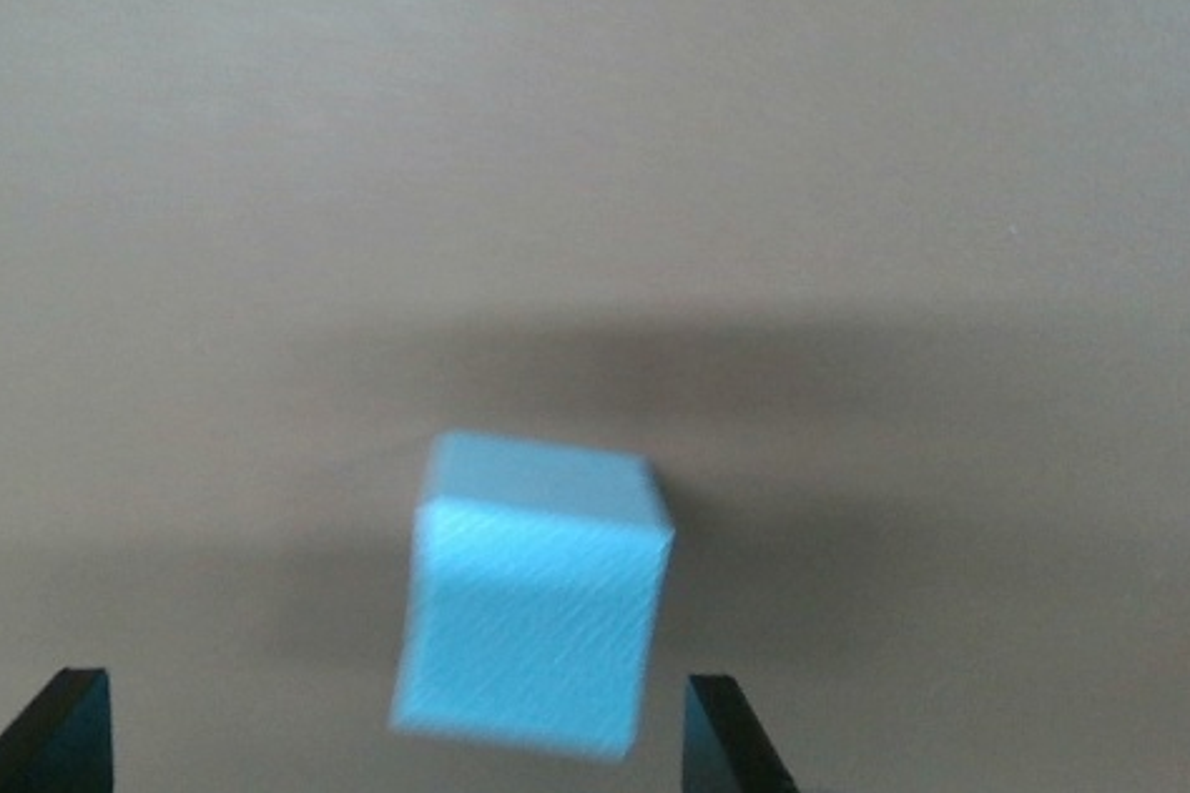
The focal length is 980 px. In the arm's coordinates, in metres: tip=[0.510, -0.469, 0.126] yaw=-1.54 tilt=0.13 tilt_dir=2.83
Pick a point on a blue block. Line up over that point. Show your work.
Blue block: pixel (530, 590)
Spot straight below the gripper: (431, 523)
Error right in the picture ≈ 0.024 m
Error up in the picture ≈ -0.016 m
Picture right, in the arm's axes = (cos(yaw), sin(yaw)) = (cos(-1.54), sin(-1.54)) = (0.031, -1.000)
Picture up, in the arm's axes = (-sin(yaw), cos(yaw)) = (1.000, 0.031)
Move = error right × picture right + error up × picture up = 0.024 × (0.031, -1.000) + (-0.016) × (1.000, 0.031) = (-0.015, -0.024) m
Target = tip + move = (0.510, -0.469) + (-0.015, -0.024) = (0.495, -0.493) m
Length of the move = √((-0.015)² + (-0.024)²) = 0.028 m
Lined up to begin with (within 0.02 m)? 0.028 ≥ 0.02, so no
